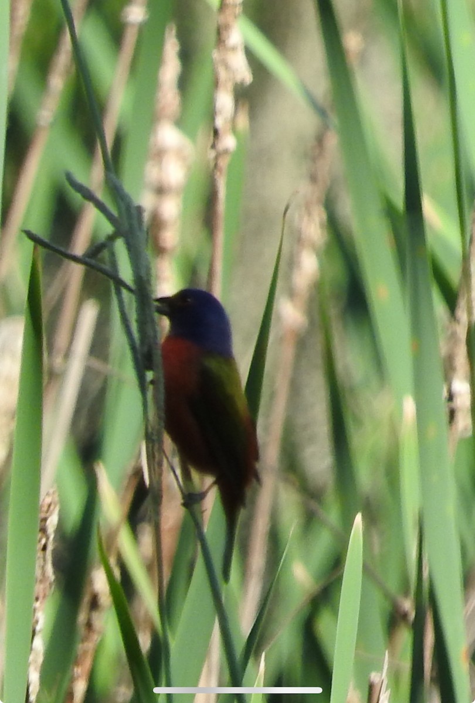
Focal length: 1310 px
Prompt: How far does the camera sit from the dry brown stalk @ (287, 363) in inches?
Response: 26 inches.

